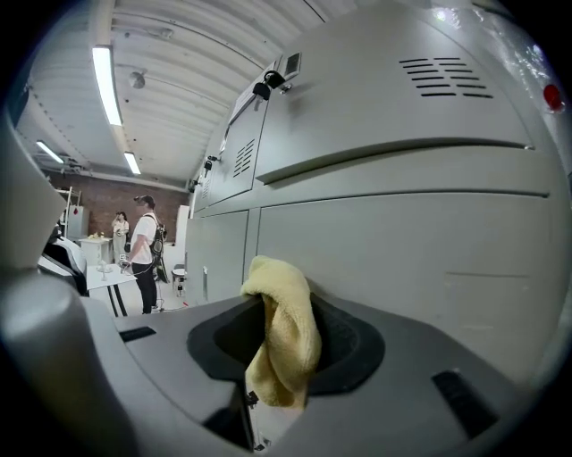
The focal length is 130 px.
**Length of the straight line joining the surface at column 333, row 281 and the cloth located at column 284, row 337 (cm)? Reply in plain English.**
distance from the surface at column 333, row 281 to the cloth located at column 284, row 337 is roughly 5.4 centimetres

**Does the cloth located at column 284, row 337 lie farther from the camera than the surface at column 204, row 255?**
Nope.

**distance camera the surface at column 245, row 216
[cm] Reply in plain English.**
The distance from the camera to the surface at column 245, row 216 is 19.8 centimetres.

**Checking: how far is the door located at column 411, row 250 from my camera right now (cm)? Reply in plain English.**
The range from the camera to the door located at column 411, row 250 is 6.3 centimetres.

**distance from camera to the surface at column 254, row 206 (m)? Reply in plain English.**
The surface at column 254, row 206 sits 0.184 metres from the camera.

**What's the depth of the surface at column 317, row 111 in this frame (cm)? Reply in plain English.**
Along the camera's viewing axis, the surface at column 317, row 111 is 11.0 centimetres out.

